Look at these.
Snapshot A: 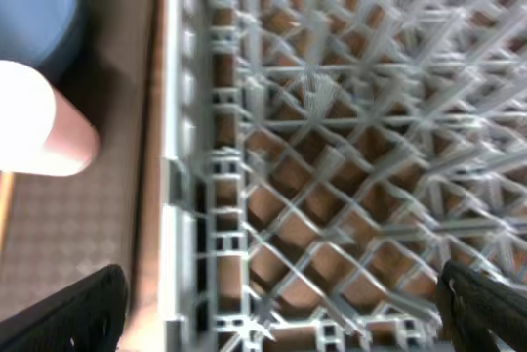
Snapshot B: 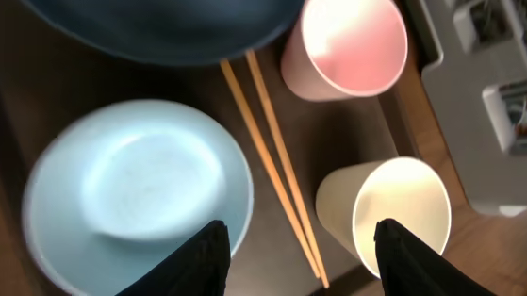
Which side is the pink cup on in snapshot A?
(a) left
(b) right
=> (a) left
